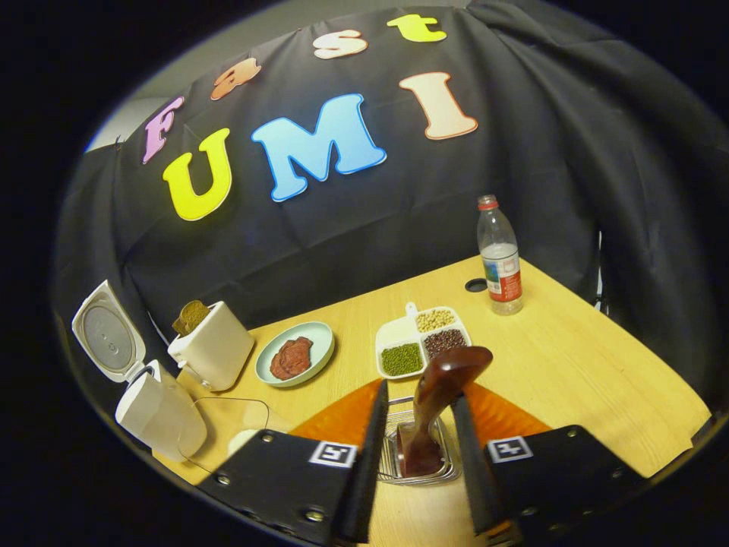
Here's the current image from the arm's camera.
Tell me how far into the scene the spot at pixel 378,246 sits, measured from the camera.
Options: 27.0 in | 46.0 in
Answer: 27.0 in
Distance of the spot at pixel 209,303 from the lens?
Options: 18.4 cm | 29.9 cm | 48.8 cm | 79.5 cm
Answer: 79.5 cm
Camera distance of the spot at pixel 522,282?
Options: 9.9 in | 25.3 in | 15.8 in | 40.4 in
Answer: 15.8 in
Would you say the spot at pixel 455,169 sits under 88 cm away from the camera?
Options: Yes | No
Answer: Yes
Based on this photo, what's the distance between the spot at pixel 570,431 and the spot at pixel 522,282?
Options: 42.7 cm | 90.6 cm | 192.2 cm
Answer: 42.7 cm
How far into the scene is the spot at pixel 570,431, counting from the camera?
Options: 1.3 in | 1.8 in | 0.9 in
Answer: 1.8 in
